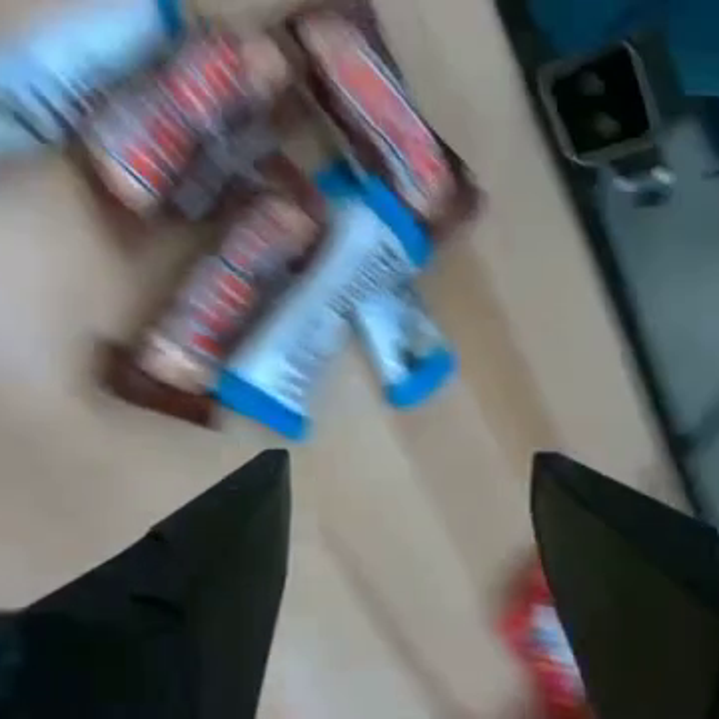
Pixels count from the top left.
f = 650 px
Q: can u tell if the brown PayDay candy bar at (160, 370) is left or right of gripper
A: Left for the brown PayDay candy bar at (160, 370).
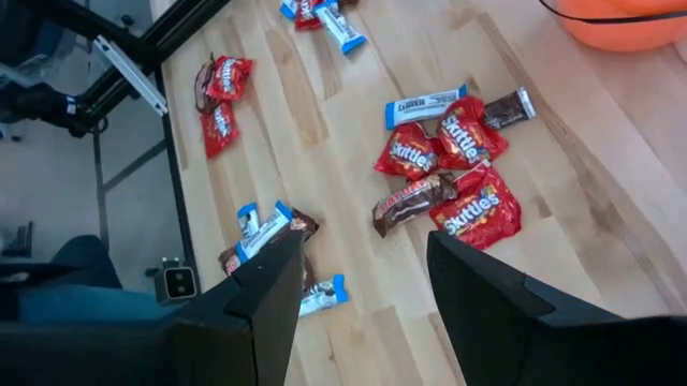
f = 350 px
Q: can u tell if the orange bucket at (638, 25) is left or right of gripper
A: Right for the orange bucket at (638, 25).
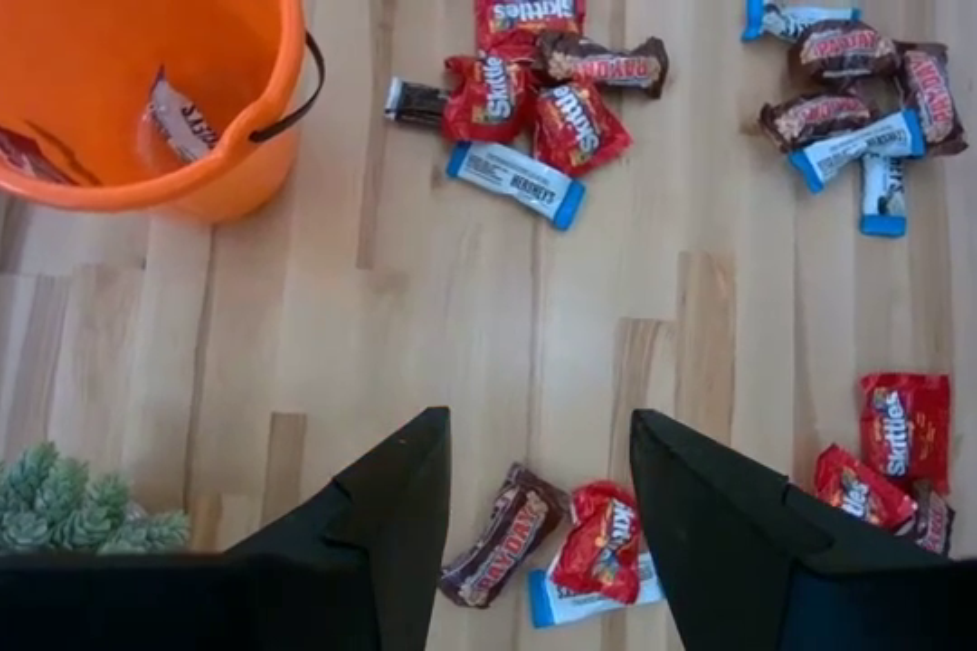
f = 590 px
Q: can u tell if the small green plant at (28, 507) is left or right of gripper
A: Left for the small green plant at (28, 507).
